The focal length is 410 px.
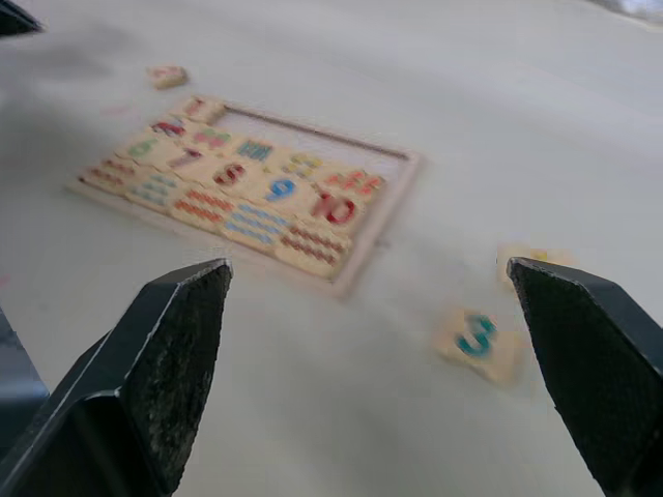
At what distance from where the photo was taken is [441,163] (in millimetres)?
260

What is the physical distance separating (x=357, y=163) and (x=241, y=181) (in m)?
0.075

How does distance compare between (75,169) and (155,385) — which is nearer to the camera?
(155,385)

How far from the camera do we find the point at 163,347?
0.065 meters

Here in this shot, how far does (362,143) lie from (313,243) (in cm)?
9.6

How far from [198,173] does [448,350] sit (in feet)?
0.600

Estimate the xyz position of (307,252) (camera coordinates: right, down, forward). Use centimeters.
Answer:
(-1.2, 0.3, 21.3)

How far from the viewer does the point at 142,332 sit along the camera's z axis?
63 mm

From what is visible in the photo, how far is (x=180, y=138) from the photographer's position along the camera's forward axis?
28.4 centimetres

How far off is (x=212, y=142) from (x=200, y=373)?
0.227 meters

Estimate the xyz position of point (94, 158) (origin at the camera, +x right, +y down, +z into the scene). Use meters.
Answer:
(-0.163, -0.061, 0.279)

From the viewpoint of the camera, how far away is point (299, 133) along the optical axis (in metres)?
0.288

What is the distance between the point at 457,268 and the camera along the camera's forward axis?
0.668ft

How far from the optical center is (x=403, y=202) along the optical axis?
23.7 centimetres

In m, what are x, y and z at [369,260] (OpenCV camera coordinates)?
(0.020, 0.007, 0.210)

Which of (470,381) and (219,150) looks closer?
(470,381)

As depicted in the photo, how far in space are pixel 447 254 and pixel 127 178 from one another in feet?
0.662

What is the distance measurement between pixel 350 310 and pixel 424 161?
12.2cm

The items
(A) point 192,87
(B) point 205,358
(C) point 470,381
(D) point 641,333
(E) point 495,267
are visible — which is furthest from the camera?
(A) point 192,87

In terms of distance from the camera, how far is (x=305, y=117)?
0.988ft

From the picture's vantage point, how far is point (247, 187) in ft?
0.808

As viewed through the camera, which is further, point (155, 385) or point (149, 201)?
point (149, 201)

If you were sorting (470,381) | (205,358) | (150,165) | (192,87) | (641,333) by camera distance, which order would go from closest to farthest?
(641,333) → (205,358) → (470,381) → (150,165) → (192,87)
